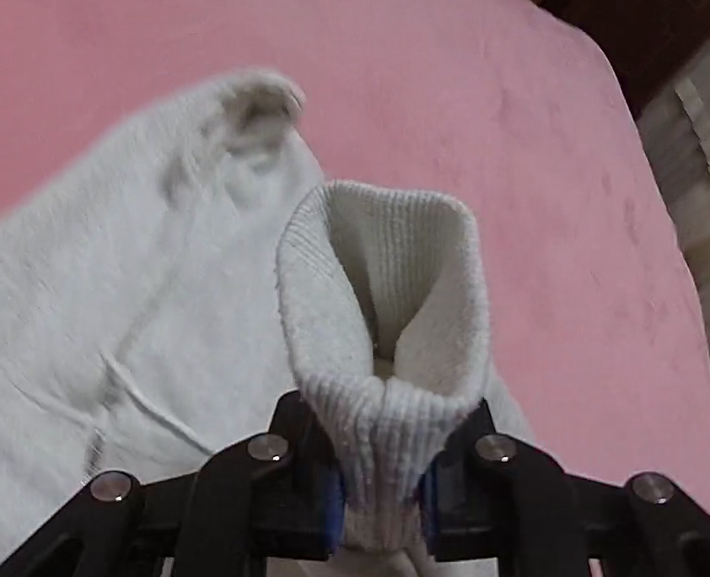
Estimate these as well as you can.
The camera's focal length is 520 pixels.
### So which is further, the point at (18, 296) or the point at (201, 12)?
The point at (201, 12)

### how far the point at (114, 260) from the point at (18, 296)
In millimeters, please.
77 mm

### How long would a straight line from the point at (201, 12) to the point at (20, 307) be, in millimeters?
441 mm

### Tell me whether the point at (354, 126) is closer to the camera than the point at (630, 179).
Yep

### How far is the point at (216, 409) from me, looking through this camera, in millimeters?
334 mm

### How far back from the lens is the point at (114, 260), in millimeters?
344 mm

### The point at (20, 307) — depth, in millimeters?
295 mm

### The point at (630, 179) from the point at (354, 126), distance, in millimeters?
599 mm

